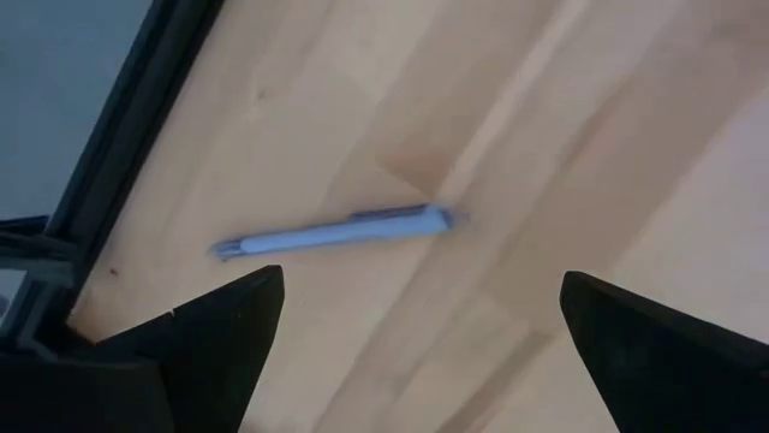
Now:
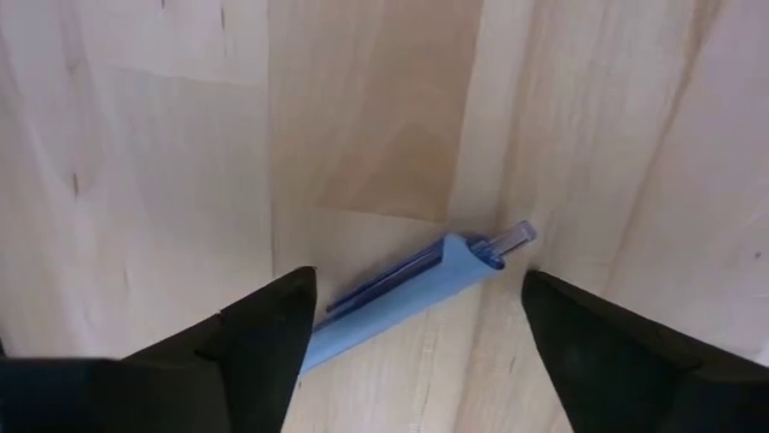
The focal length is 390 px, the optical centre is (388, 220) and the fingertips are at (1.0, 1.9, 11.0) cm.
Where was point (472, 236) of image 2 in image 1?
[442, 209]
